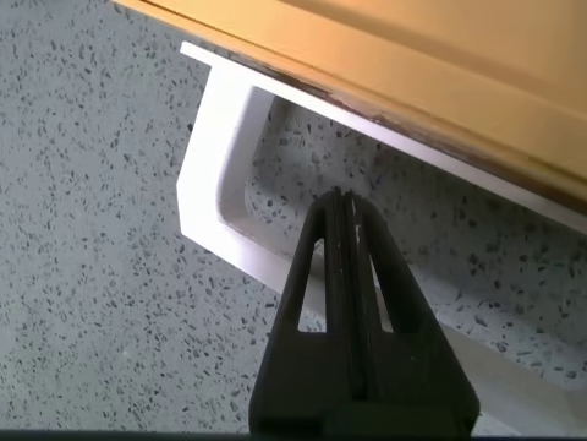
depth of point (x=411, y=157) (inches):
5.3
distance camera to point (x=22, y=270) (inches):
8.9
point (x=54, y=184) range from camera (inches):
8.1
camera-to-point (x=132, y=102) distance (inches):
7.0
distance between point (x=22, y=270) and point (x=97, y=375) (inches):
2.9
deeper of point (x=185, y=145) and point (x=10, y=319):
point (x=10, y=319)
